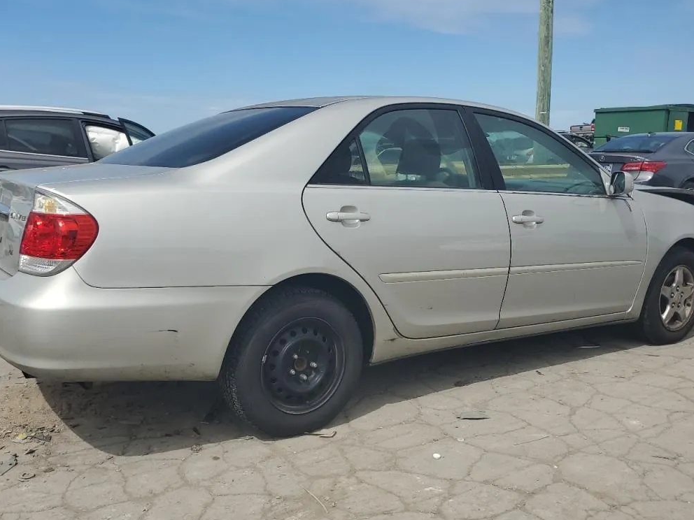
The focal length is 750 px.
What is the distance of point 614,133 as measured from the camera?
2431 cm

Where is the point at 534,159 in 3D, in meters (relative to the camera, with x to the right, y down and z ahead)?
(1.10, -0.59, 4.38)

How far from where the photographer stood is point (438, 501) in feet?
9.40

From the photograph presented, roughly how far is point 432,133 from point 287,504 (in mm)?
2083

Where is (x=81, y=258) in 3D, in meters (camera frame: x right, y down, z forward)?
(-1.02, 0.00, 2.87)

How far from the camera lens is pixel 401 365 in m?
4.59

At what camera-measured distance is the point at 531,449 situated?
3357 mm

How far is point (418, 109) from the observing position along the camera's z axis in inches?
156

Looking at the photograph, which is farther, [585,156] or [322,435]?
[585,156]

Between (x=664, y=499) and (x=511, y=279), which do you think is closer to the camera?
(x=664, y=499)

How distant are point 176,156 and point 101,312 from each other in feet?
3.11

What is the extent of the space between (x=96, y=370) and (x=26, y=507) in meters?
0.56

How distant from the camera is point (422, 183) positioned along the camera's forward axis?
3.80 metres

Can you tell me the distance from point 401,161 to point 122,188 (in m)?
1.44

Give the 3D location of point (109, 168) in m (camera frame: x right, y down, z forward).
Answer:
(-1.11, -0.43, 3.49)

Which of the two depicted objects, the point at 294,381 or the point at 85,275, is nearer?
the point at 85,275

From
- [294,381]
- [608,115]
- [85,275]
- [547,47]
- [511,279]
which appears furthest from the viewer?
[608,115]

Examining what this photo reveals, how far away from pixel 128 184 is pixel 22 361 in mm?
817

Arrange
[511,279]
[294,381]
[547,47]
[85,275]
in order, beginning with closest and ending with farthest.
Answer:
[85,275]
[294,381]
[511,279]
[547,47]

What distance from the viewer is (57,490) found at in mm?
2935

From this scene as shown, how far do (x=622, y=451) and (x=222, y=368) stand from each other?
1.82 meters

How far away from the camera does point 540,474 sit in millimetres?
3103

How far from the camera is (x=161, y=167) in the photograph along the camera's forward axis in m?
3.43
